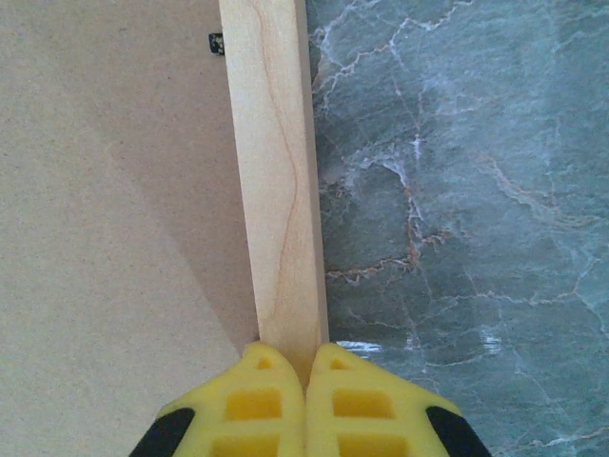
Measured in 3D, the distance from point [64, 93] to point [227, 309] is 3in.
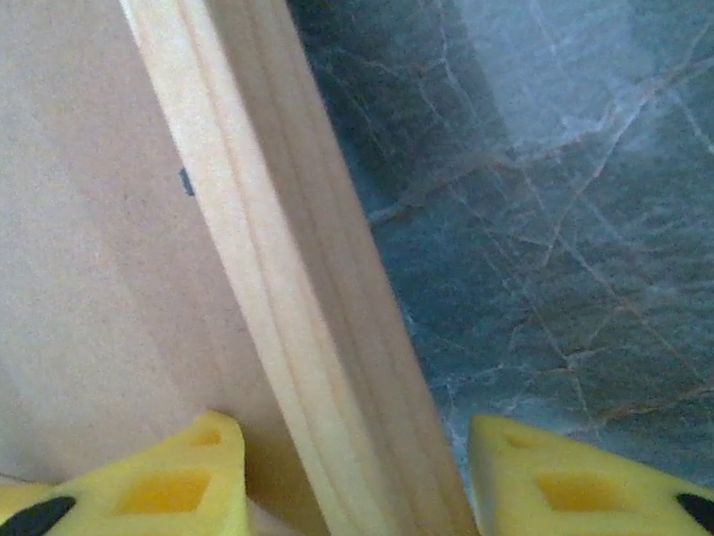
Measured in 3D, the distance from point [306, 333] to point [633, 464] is 2in.
